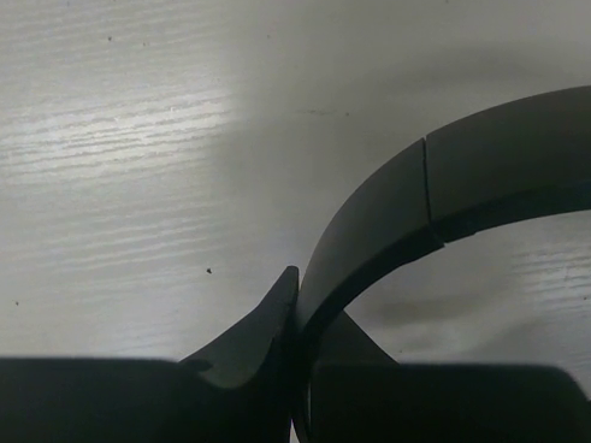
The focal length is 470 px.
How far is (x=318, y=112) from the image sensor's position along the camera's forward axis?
0.594 ft

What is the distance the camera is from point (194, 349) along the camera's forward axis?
8.16 inches

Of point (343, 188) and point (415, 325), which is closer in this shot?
point (343, 188)

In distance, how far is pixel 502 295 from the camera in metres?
0.21

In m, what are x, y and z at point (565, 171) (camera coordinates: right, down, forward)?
(0.035, -0.006, 0.059)

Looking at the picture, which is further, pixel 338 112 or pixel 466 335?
pixel 466 335

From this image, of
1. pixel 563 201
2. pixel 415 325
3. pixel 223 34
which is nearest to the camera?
pixel 563 201

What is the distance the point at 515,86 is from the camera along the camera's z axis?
182 millimetres

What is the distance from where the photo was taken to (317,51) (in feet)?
0.57

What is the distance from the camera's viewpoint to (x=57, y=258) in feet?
0.63

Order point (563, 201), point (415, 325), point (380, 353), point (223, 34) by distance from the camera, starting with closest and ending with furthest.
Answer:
point (563, 201), point (380, 353), point (223, 34), point (415, 325)

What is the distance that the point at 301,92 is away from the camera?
178 millimetres

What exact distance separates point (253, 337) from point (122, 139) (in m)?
0.12

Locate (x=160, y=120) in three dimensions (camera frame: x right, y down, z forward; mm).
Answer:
(-50, -37, 179)

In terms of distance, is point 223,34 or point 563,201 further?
point 223,34

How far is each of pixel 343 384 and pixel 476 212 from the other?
4.1 cm

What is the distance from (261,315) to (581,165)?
0.223 feet

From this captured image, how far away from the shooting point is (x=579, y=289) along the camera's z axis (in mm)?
210

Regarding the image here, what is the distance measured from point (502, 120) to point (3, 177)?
179 millimetres

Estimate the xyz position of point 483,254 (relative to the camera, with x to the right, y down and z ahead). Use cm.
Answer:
(8.2, 1.5, 20.2)

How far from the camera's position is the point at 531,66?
18.0 cm

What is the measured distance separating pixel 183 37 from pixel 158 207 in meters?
0.06

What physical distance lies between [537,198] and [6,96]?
181mm
